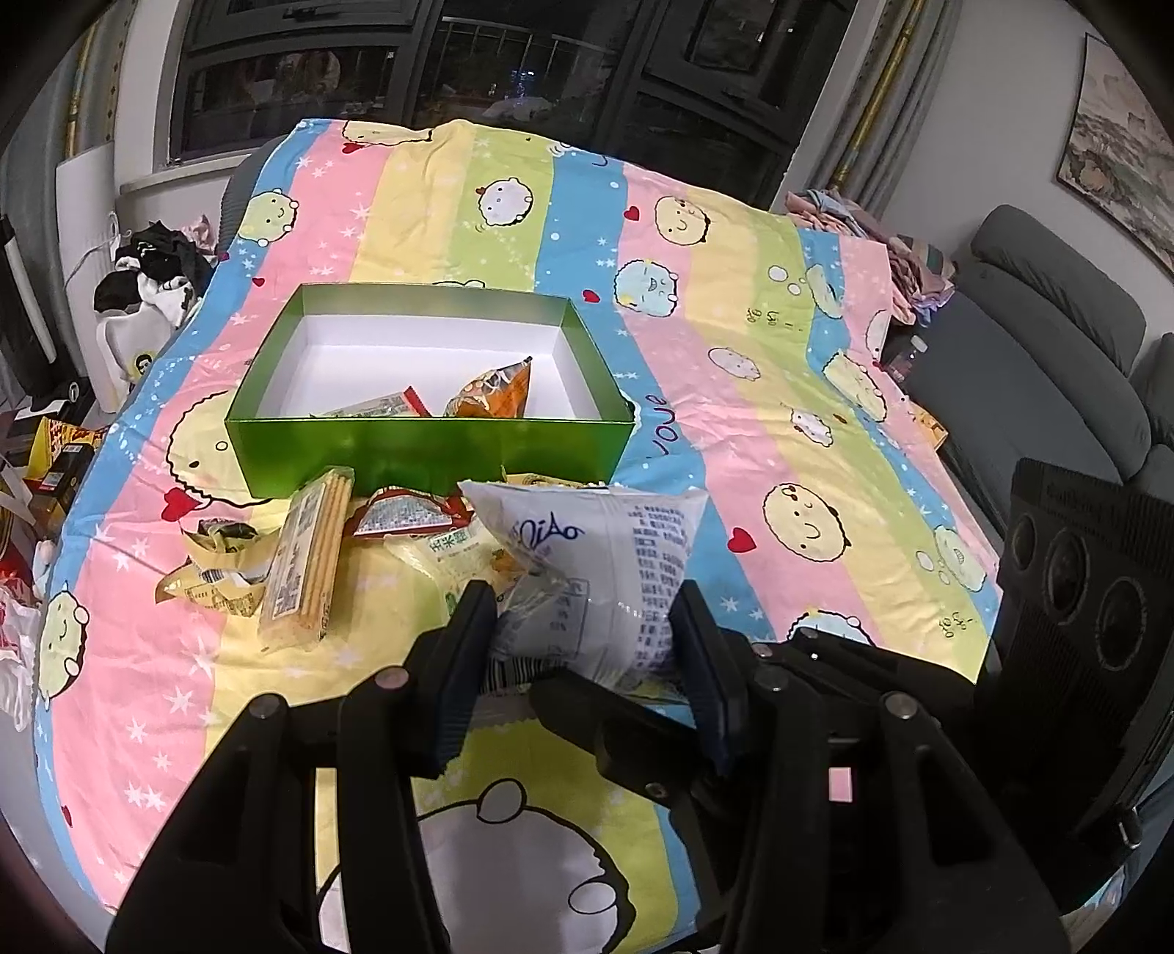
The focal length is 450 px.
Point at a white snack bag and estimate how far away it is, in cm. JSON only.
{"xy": [608, 558], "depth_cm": 10.1}
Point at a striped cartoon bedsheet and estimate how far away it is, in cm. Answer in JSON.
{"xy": [770, 331], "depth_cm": 68.2}
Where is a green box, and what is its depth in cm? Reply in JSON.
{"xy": [434, 448], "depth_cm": 26.7}
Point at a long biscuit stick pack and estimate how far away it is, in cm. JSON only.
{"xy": [309, 558], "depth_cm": 19.6}
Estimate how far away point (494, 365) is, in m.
0.427
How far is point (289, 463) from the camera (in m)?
0.241
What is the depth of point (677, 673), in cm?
10.6
